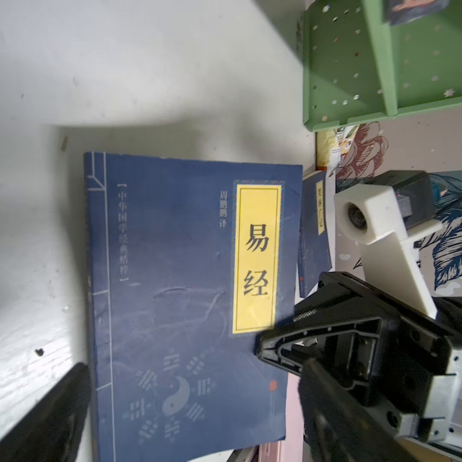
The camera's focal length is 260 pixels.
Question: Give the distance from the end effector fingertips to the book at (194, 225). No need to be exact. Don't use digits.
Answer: Eight centimetres

